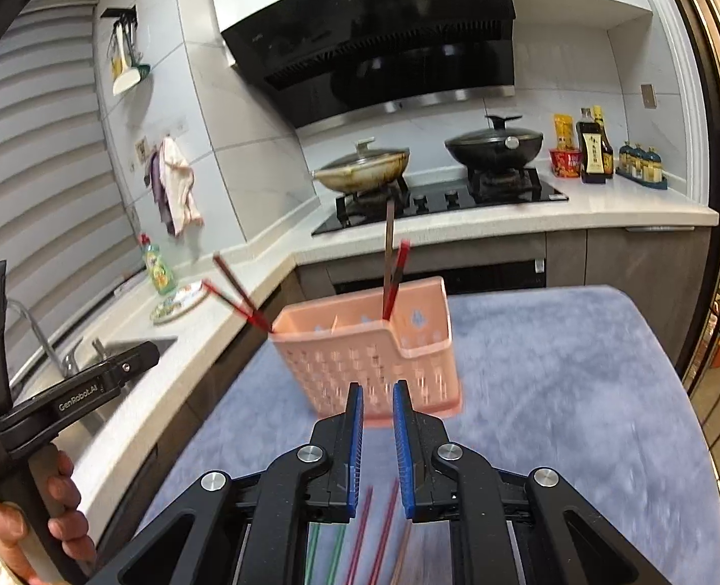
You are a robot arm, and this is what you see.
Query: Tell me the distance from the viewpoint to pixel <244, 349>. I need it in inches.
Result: ~24.9 in
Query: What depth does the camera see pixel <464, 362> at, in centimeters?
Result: ~39.7 cm
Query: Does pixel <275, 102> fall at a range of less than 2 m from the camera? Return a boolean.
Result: True
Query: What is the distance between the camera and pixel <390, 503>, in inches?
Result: ~10.0 in
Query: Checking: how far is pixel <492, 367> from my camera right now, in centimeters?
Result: ~37.2 cm
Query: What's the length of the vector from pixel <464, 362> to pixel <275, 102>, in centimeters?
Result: ~116.0 cm
